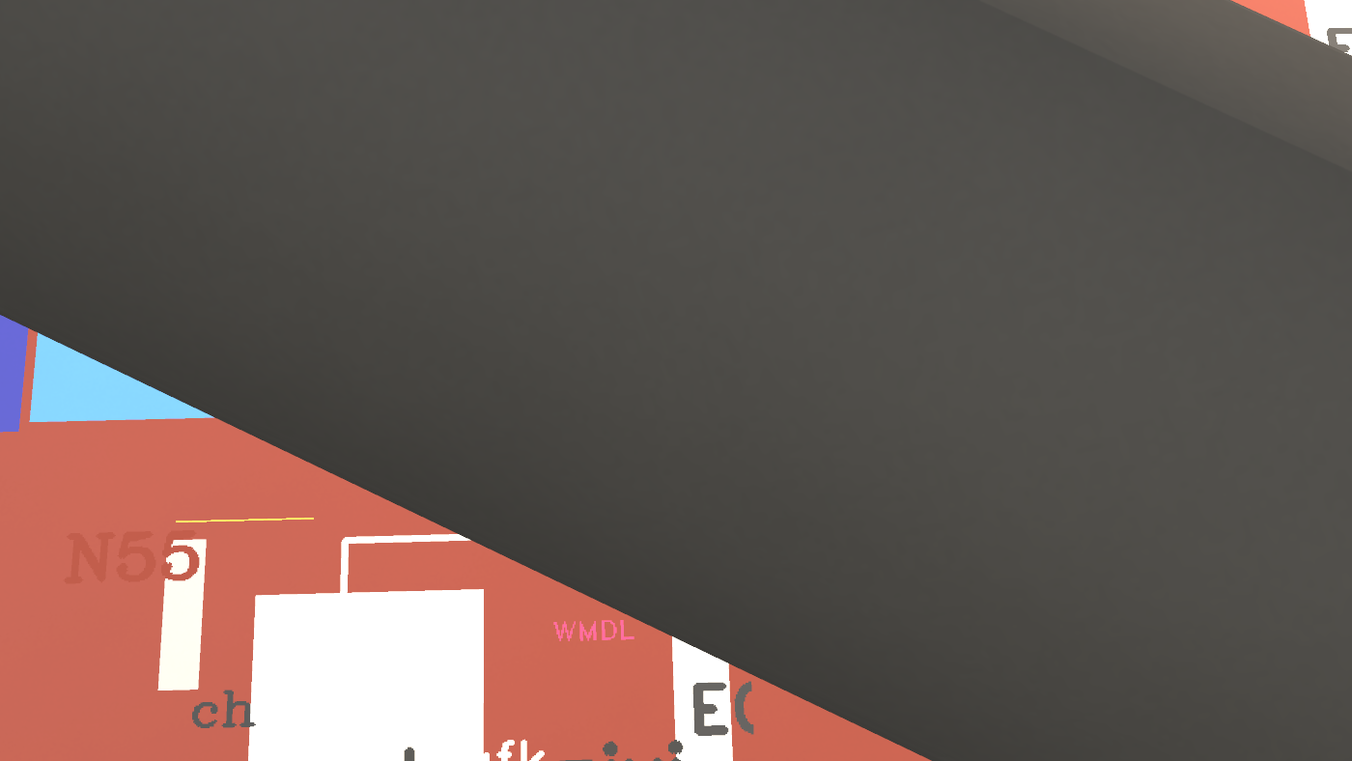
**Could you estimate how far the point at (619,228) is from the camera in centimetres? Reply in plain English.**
Maybe 11.6 centimetres.

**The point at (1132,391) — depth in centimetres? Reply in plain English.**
About 11.5 centimetres.

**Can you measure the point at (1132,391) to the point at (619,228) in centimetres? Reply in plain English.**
About 2.8 centimetres.

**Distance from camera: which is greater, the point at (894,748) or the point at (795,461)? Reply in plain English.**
My answer is the point at (894,748).

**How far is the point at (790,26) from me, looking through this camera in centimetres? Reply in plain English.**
Close to 11.7 centimetres.

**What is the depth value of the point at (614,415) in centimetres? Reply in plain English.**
Estimated at 12.0 centimetres.

